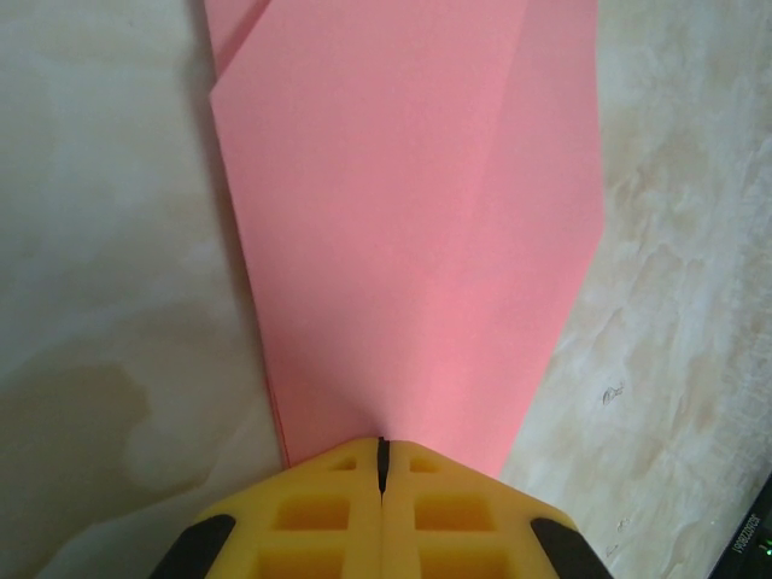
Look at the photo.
Getting the TCP in line with the pink paper at (411, 141) takes 0.5 cm to the right and 5.9 cm up.
The fingertips would draw level with the pink paper at (411, 141) after a forward move of 1.7 cm.
